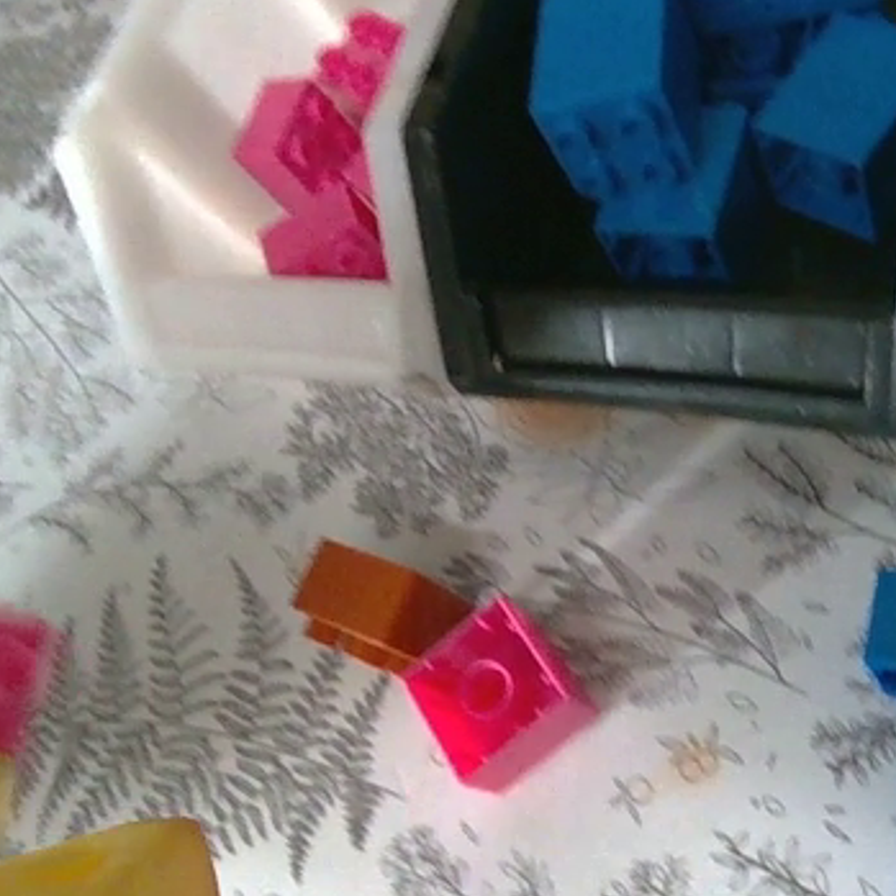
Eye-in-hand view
To make space for a caption beside the pink brick at (499, 697), away from the blue lego at (830, 127), should the image be padded on the left or right edge?
Options: left | right
left
Cropping in from just one edge, from which edge, bottom or top, would the blue lego at (830, 127) survive longer than the orange-brown brick at (378, 612)?
Options: bottom | top
bottom
Measuring each object's horizontal distance from the right edge of the image, which is farther, the orange-brown brick at (378, 612) or the blue lego at (830, 127)?
Options: the blue lego | the orange-brown brick
the orange-brown brick
Printing this photo line by line beginning at the top, would the pink brick at (499, 697) start printing earlier than the blue lego at (830, 127)?
Options: yes | no
no
Would moving the gripper right in the camera's view bring it closer to the orange-brown brick at (378, 612)?
Options: no | yes
no
